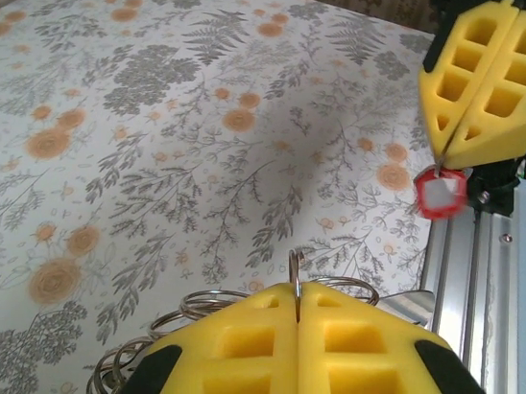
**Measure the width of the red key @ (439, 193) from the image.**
Approximately 2.0 centimetres.

